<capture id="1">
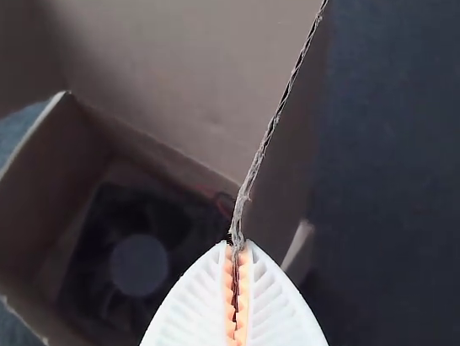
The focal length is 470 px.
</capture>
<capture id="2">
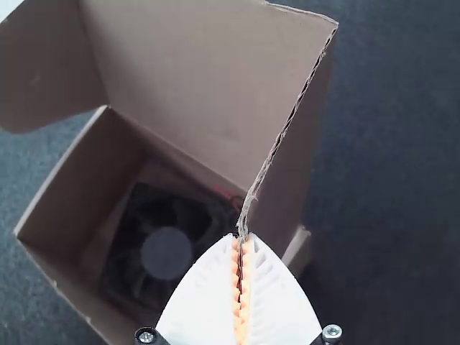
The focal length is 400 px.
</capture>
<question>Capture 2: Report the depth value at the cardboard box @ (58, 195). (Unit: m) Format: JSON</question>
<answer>{"result_m": 0.275}</answer>
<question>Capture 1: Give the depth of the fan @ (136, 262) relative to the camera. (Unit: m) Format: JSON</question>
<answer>{"result_m": 0.301}</answer>
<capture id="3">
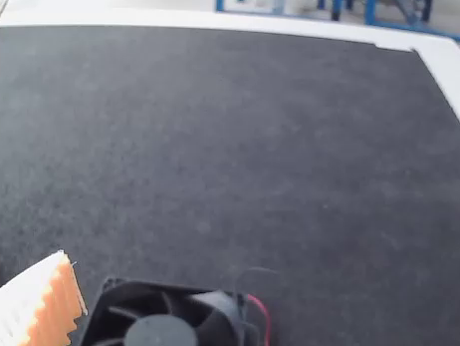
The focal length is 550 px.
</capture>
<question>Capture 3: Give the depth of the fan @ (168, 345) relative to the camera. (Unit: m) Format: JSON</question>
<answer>{"result_m": 0.289}</answer>
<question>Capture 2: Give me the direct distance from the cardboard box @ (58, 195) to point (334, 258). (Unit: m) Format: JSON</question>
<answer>{"result_m": 0.218}</answer>
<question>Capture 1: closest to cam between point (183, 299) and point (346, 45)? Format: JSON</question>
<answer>{"result": "point (183, 299)"}</answer>
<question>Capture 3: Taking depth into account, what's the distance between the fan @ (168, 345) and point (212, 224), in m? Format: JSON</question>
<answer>{"result_m": 0.166}</answer>
